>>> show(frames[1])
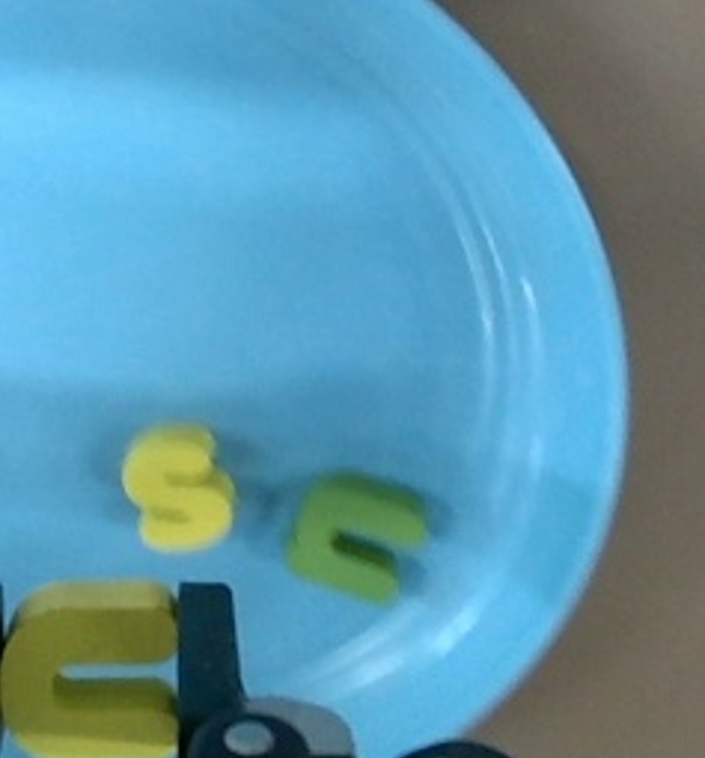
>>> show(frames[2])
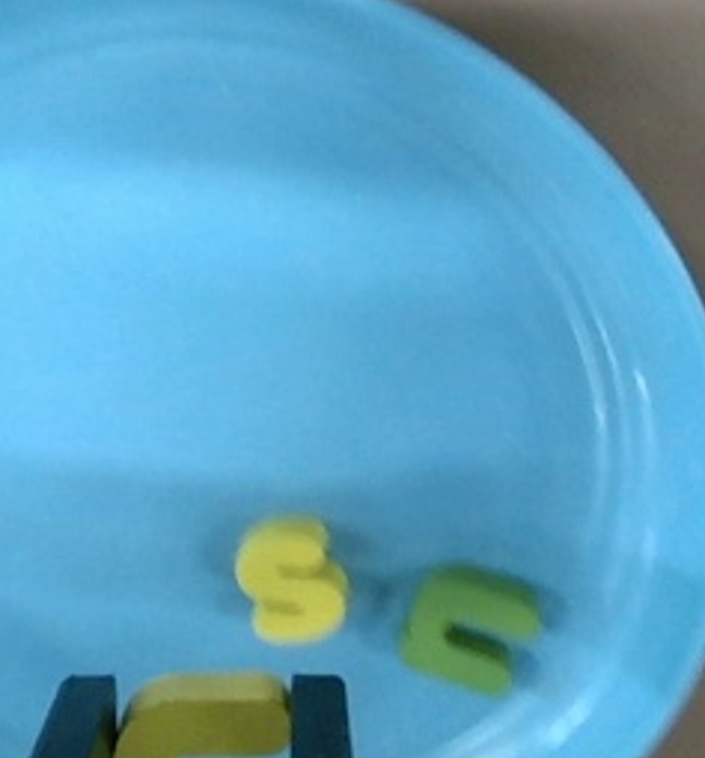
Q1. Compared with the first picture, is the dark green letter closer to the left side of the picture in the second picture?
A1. No

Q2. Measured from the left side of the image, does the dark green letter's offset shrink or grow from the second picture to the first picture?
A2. Shrink

